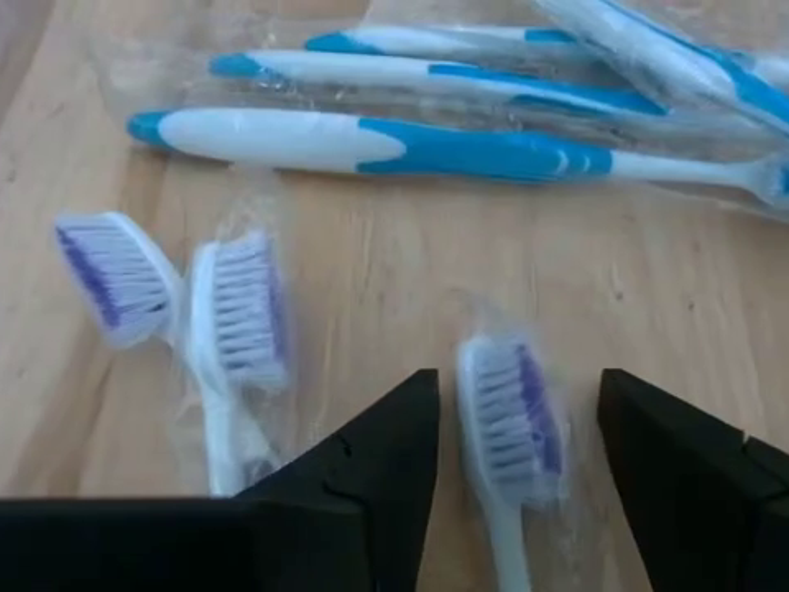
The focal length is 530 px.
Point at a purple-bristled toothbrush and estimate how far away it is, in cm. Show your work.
Location: (515, 443)
Edge pixels: (466, 466), (562, 456)
Span in the image = √((562 - 466)² + (466 - 456)²) = 97 px
Physical span ≈ 1.8 cm
Distance from the camera = focal length × physical span / span in the image = 530 × 1.8 / 97 = 9.8 cm
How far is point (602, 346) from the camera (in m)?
0.115
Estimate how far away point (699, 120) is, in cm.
12.5
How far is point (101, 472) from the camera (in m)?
0.105
